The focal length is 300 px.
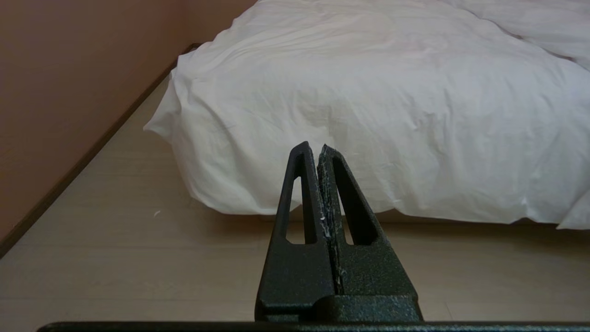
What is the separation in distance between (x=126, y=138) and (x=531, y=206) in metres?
1.792

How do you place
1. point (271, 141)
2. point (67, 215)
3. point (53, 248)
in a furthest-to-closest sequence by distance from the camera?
1. point (67, 215)
2. point (53, 248)
3. point (271, 141)

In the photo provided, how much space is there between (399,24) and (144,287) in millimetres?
1391

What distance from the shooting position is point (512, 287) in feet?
3.159

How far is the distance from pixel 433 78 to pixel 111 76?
160.4 cm

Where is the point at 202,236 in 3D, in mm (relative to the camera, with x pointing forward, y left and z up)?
(1102, 346, -258)

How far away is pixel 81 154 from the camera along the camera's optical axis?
1397mm

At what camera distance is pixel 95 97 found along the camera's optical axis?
4.849ft

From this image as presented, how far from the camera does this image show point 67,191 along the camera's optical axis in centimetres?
127.6

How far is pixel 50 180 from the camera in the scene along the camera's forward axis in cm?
121.5

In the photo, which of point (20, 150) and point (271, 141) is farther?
point (20, 150)

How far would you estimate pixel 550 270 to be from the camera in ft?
3.318

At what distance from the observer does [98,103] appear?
1.511 m

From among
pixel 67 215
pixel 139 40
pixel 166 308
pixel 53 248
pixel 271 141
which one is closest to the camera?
pixel 271 141

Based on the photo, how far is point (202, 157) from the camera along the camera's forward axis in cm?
78.7

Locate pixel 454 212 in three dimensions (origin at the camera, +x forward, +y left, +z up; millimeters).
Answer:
(904, -481, -139)

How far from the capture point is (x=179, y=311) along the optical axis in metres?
0.878

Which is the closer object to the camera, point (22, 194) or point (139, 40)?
point (22, 194)

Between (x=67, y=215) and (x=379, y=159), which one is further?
(x=67, y=215)

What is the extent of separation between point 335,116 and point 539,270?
2.963 ft

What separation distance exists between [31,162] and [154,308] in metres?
0.766

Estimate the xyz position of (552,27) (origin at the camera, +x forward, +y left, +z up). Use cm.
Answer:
(106.6, -91.9, 49.7)

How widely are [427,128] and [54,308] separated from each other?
119.3cm
